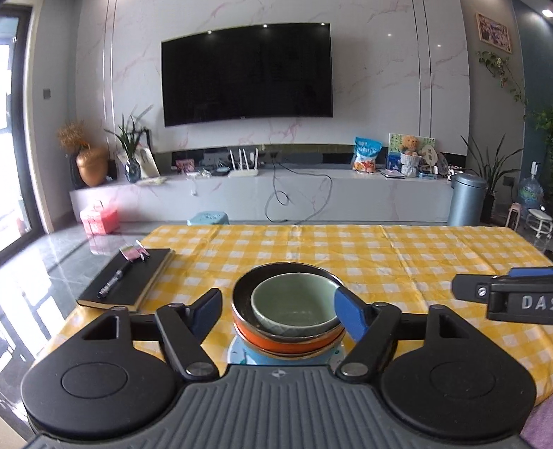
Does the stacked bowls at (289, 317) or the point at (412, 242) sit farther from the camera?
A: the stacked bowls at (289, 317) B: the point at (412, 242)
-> B
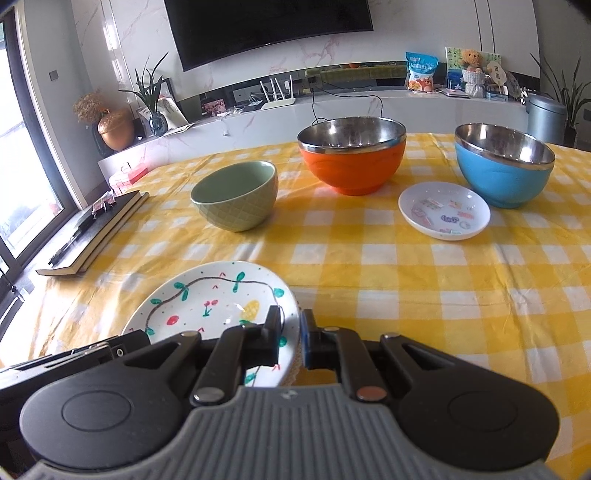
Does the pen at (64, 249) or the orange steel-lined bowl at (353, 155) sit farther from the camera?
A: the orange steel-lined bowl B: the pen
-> B
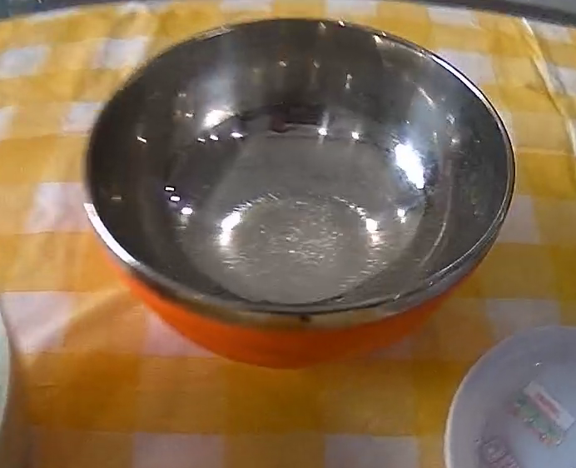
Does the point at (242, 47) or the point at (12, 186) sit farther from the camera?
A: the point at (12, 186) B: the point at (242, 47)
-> A
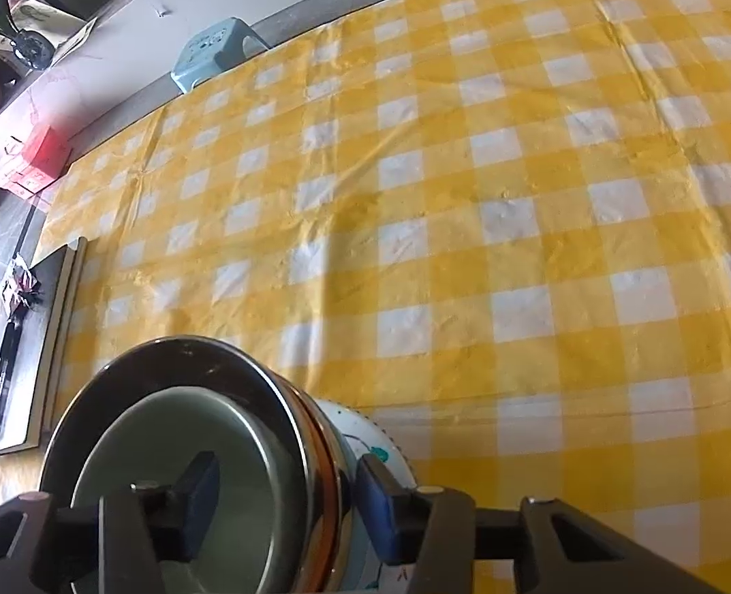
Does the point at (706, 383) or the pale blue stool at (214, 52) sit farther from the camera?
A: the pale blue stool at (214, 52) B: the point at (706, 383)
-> A
